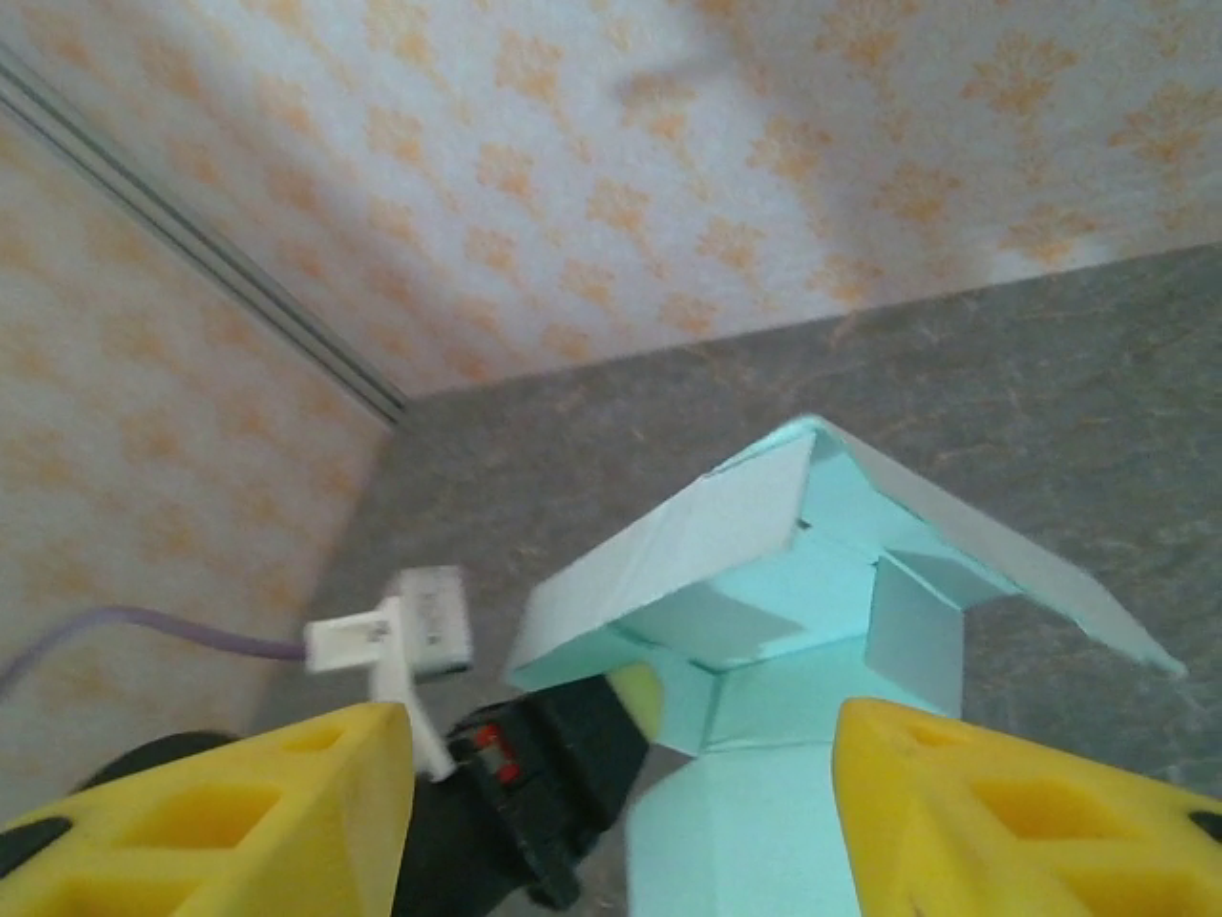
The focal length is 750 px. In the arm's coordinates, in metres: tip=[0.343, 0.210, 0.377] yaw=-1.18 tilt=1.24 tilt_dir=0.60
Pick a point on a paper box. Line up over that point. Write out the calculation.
Paper box: pixel (804, 581)
Spot straight below the gripper: below the image
Error right in the image ~ -0.011 m
Error up in the image ~ 0.102 m
Image right, in the arm's axes = (cos(yaw), sin(yaw)) = (cos(-1.18), sin(-1.18)) = (0.381, -0.925)
Image up, in the arm's axes = (-sin(yaw), cos(yaw)) = (0.925, 0.381)
Move = error right * image right + error up * image up = -0.011 * (0.381, -0.925) + 0.102 * (0.925, 0.381) = (0.090, 0.049) m
Goal = tip + move = (0.343, 0.210) + (0.090, 0.049) = (0.433, 0.259) m
Length of the move = sqrt(0.090**2 + 0.049**2) = 0.102 m
Lined up to begin with (within 0.02 m)? 0.102 >= 0.02, so no
